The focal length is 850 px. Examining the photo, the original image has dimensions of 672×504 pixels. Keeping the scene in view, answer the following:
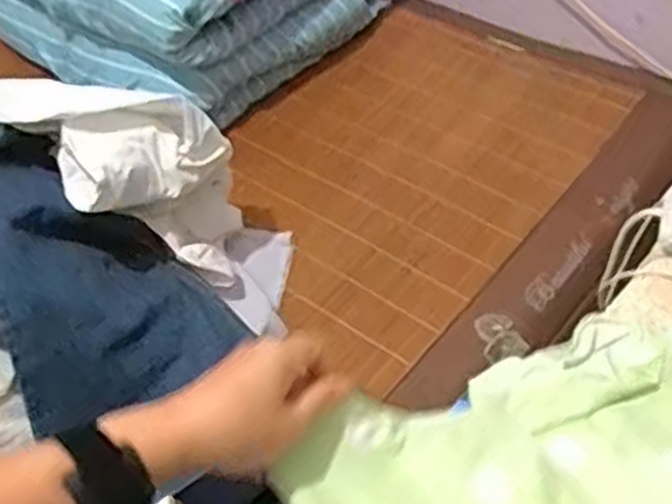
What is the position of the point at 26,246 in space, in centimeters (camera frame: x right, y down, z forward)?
(-35.0, -0.5, 96.7)

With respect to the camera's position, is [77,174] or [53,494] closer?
[53,494]

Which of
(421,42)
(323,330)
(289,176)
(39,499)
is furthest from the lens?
(421,42)

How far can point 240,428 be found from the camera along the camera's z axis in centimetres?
45.0

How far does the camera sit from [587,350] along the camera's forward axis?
2.292 ft

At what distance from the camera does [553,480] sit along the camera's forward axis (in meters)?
0.53

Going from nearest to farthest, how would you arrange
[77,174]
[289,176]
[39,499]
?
[39,499], [77,174], [289,176]

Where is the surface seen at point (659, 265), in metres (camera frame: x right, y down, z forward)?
(0.294, 0.013, 0.775)

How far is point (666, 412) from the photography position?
0.63 meters

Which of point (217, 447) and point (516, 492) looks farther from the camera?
point (516, 492)

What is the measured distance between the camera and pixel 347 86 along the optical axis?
1484 millimetres

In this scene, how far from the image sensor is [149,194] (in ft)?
3.40

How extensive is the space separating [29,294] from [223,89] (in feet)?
1.75

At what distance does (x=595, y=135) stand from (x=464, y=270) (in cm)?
34.1

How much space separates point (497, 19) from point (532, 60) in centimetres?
15.8

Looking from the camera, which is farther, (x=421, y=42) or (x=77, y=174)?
(x=421, y=42)

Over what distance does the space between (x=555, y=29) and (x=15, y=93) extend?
952 mm

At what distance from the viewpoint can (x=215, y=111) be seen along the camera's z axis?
1.41 metres

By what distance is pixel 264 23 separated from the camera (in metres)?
1.35

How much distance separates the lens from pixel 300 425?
0.48m

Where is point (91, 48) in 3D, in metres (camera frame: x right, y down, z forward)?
(-0.413, -0.343, 1.452)

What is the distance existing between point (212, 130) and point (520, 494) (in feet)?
2.21

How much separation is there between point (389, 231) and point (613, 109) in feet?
1.41
